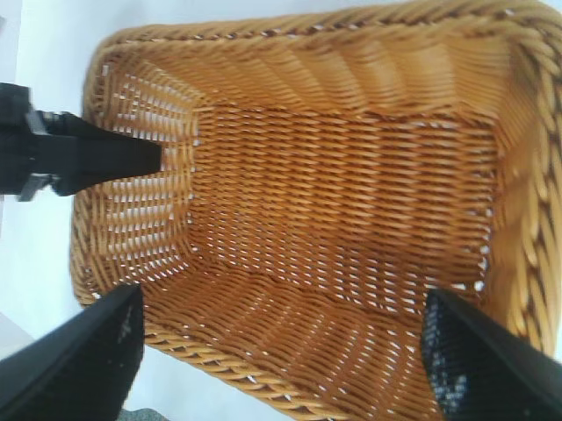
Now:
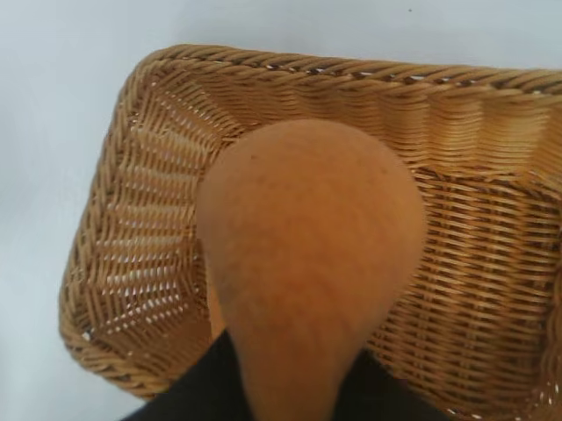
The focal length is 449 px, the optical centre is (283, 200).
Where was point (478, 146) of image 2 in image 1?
[405, 83]
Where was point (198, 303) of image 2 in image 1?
[196, 260]
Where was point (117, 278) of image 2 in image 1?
[117, 246]
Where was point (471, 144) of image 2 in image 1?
[395, 83]
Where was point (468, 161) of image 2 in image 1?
[404, 100]
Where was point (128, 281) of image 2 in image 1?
[128, 248]
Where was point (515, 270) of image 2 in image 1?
[458, 200]
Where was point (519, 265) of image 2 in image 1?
[462, 194]
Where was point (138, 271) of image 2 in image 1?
[136, 238]
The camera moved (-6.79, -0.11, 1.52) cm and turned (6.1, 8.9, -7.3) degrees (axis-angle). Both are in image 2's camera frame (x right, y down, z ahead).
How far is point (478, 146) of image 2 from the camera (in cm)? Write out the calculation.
Same point in image 1: (405, 83)
Lens distortion: small
With the camera's turn undone = (405, 83) rotated by (-6.1, -8.9, 7.3) degrees = (341, 147)
Shift in x = 341 - 478 = -137 px
Pixels from centre = 341 - 283 = 58 px
Depth = (focal length × move right - pixels from centre × move ahead) / shift = (449 × (-6.79) - 58 × 1.52) / (-137) = (-3048.71 - 88.16) / (-137) = -3136.87 / (-137) = 22.9 cm
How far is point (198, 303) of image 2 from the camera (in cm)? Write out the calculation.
Same point in image 1: (196, 260)
Lens distortion: small
With the camera's turn undone = (196, 260) rotated by (-6.1, -8.9, 7.3) degrees = (108, 296)
Shift in x = 108 - 198 = -90 px
Pixels from centre = 108 - 283 = -175 px
Depth = (focal length × move right - pixels from centre × move ahead) / shift = (449 × (-6.79) - (-175) × 1.52) / (-90) = (-3048.71 - (-266)) / (-90) = -2782.71 / (-90) = 30.9 cm
